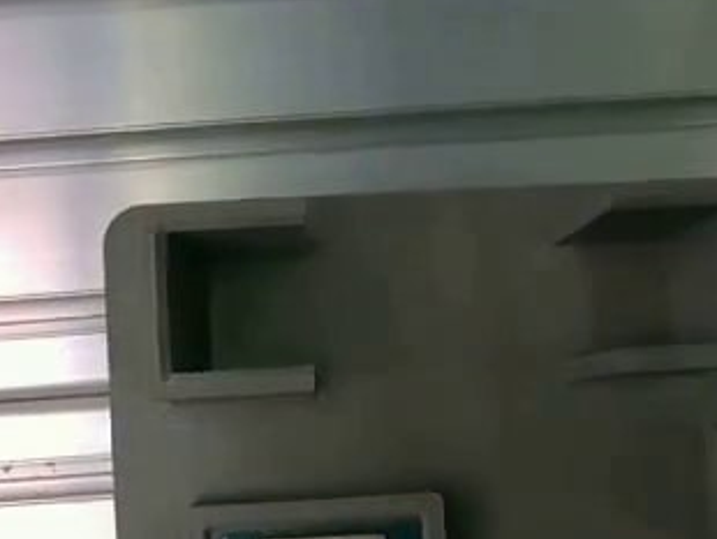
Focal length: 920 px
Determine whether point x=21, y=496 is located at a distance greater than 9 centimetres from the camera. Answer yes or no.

Yes

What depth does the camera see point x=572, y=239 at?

~21.6 centimetres

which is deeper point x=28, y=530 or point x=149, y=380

Point x=28, y=530

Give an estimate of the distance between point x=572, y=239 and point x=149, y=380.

~10.3 centimetres

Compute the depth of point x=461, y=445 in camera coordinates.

~21.5 centimetres

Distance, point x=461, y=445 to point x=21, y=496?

~10.6 centimetres

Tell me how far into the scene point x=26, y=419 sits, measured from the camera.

~21.5 centimetres

